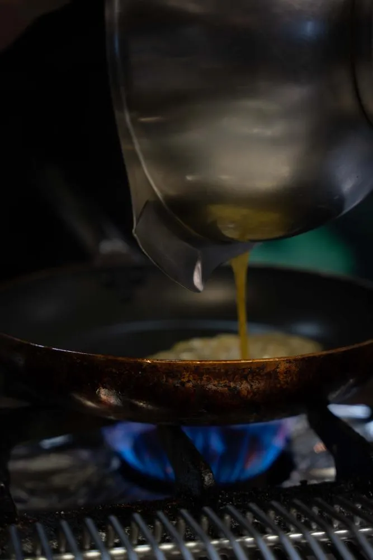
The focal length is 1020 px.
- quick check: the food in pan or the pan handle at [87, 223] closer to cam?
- The food in pan, by the look of it.
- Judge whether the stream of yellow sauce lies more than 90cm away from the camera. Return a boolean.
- false
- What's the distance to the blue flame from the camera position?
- Depth: 58.5cm.
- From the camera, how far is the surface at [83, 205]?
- Maybe 76.8cm.
